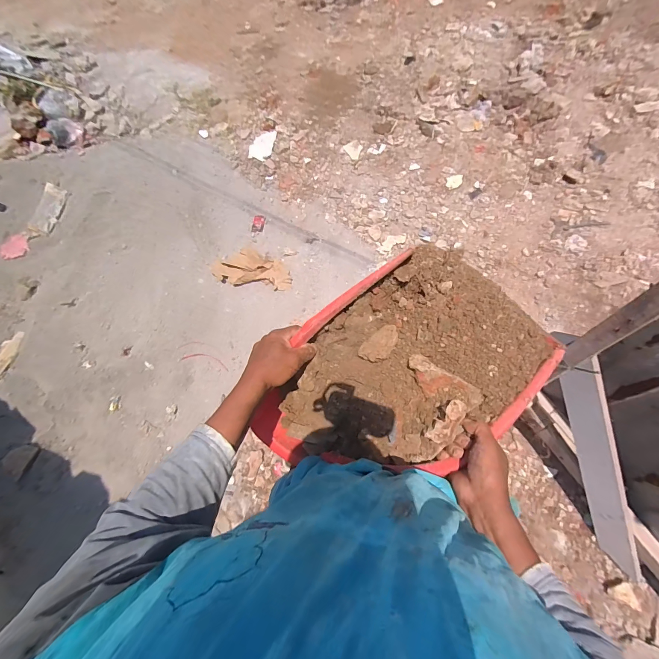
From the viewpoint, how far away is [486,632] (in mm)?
168

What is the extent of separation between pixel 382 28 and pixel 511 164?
48.18 inches

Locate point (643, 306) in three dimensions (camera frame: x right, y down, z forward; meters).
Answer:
(0.523, -0.038, 0.548)

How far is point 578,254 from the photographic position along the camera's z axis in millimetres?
1392

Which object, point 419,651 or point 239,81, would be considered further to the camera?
point 239,81

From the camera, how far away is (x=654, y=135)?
1469mm

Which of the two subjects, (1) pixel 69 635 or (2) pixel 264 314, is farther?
(2) pixel 264 314

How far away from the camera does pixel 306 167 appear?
1.791 meters

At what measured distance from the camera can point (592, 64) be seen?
163.9 cm

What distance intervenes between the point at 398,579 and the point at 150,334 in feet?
5.283

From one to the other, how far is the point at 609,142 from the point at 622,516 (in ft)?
5.241

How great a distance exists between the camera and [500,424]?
1.498 feet

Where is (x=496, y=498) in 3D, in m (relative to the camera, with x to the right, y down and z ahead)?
(0.198, 0.200, 0.389)

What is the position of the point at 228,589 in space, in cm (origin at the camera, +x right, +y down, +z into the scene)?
(-5.7, 14.6, 18.4)

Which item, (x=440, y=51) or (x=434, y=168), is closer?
(x=434, y=168)

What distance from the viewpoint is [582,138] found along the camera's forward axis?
1553 millimetres

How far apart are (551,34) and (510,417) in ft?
7.553

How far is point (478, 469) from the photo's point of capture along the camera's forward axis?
1.346 ft

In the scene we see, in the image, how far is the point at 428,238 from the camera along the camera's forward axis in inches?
60.85

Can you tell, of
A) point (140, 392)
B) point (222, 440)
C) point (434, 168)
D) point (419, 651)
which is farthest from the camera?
point (434, 168)

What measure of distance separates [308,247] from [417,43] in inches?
55.48

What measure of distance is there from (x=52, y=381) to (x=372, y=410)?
1.614 metres

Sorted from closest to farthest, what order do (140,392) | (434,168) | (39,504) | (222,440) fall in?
(222,440), (39,504), (140,392), (434,168)
